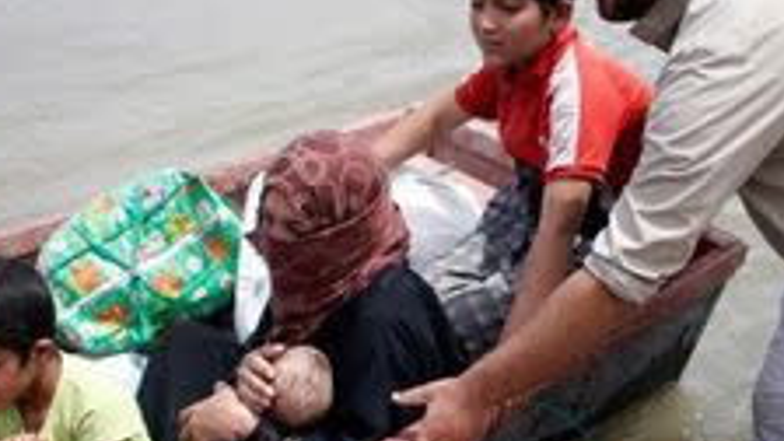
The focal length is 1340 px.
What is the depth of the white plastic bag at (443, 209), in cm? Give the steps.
Edges: (411, 263), (484, 196)
Real size ≈ 30.8 cm
Size in pixels = √((484 − 411)² + (263 − 196)²) = 99 px
Depth = focal length × real size / size in pixels = 1340 × 30.8 / 99 = 416.9 cm
